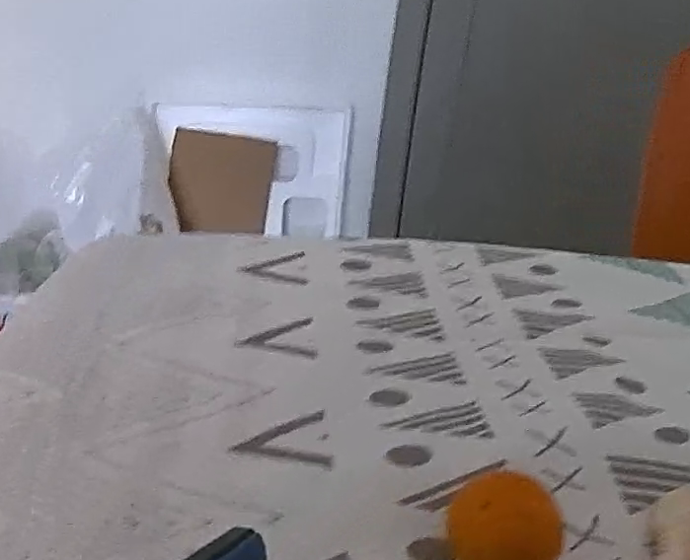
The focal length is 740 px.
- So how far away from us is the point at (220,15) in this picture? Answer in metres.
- 1.581m
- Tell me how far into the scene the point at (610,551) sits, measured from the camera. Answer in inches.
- 10.3in
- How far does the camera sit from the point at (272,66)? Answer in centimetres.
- 163.5cm
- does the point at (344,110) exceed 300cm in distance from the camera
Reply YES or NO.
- NO
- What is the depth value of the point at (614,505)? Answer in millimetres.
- 284mm
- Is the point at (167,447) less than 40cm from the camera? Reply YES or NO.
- YES
